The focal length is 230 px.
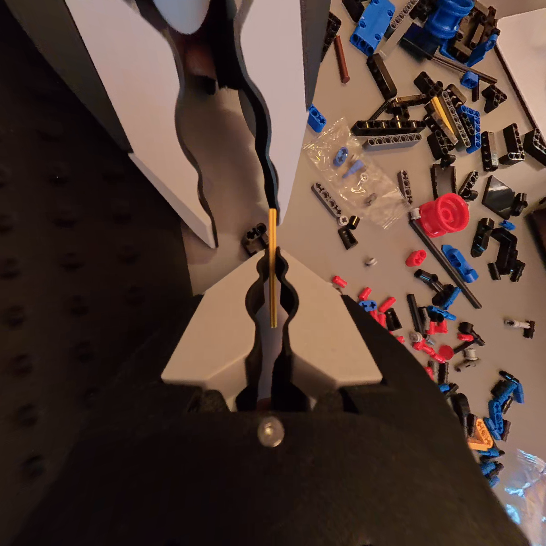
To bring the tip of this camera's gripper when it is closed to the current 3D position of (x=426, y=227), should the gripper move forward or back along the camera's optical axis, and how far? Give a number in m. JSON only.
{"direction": "forward", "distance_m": 0.034}

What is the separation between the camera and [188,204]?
11.1 centimetres

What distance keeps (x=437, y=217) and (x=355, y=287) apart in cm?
8.2

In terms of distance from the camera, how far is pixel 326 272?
166mm

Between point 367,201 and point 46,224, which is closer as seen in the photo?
point 46,224

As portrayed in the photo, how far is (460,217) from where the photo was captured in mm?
182

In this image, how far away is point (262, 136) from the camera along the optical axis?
0.111m

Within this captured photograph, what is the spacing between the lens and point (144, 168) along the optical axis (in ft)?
0.317

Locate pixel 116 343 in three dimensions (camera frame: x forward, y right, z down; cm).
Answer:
(11.0, -7.5, 3.4)

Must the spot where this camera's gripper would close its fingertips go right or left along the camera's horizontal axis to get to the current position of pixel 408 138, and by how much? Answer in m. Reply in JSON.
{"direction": "right", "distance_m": 0.112}

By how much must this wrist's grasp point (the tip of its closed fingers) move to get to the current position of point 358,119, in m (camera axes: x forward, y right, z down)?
(0.036, 0.070, -0.112)

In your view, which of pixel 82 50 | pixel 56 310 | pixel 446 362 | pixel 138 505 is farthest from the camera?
pixel 446 362

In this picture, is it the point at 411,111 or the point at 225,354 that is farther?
the point at 411,111

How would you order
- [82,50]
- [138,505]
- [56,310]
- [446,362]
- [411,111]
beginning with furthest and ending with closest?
1. [411,111]
2. [446,362]
3. [56,310]
4. [82,50]
5. [138,505]

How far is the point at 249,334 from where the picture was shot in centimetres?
7.7

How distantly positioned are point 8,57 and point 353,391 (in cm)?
21.1

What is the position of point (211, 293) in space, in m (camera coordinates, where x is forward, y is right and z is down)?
(0.095, -0.025, 0.009)

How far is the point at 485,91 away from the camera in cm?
23.0

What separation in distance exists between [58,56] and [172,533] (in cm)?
12.2

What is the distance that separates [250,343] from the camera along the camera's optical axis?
74 mm

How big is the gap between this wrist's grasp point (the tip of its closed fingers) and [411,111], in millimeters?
186

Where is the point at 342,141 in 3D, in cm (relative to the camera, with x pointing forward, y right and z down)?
(18.1, 5.5, -10.4)

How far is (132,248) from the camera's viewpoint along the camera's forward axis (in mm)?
117

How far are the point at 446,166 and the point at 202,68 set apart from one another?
0.205 metres

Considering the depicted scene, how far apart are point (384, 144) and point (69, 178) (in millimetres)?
210

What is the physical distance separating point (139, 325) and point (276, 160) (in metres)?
0.107
